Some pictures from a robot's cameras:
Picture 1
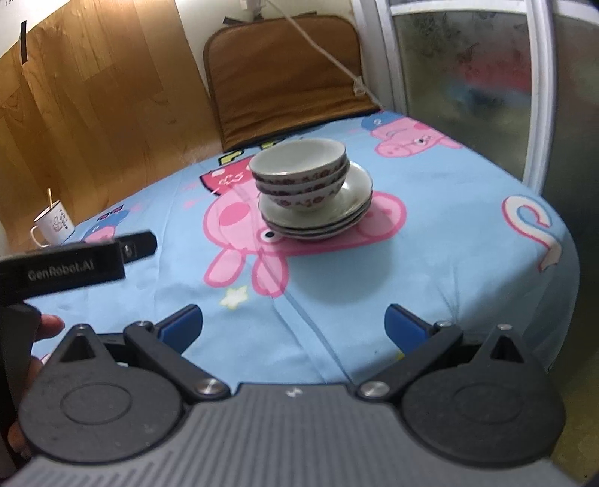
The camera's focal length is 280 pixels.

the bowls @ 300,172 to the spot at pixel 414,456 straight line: 0.211 m
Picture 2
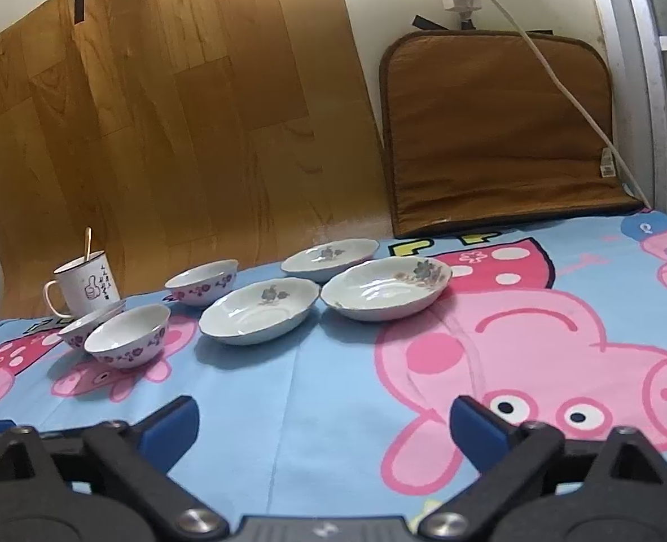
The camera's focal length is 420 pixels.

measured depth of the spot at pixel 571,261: 0.364 m
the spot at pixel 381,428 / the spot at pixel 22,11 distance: 0.851 m
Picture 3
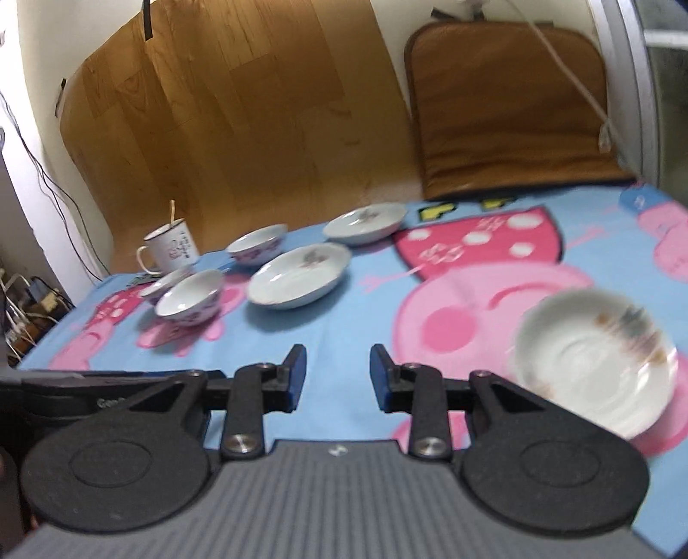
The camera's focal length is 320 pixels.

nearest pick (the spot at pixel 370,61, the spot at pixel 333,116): the spot at pixel 370,61
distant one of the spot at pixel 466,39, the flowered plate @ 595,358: the spot at pixel 466,39
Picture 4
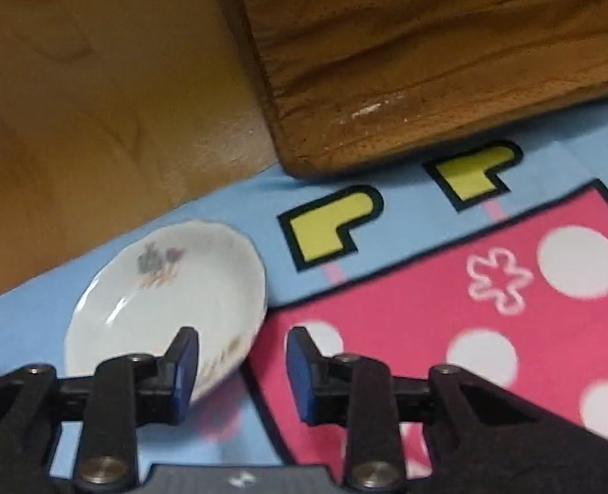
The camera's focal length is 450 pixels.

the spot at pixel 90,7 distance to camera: 0.237 m
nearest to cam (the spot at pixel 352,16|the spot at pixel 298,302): the spot at pixel 298,302
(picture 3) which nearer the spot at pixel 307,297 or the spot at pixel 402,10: the spot at pixel 307,297
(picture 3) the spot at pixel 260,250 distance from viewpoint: 0.407 m
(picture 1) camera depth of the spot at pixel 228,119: 0.598 m
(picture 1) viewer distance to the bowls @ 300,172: 0.224 m
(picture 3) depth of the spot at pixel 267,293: 0.346 m
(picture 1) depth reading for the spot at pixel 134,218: 0.441 m
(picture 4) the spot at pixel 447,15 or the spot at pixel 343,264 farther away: the spot at pixel 447,15
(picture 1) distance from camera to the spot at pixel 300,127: 0.549 m
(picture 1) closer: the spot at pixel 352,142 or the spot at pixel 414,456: the spot at pixel 414,456
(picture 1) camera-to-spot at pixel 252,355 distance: 0.201 m
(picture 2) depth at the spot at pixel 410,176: 0.590 m
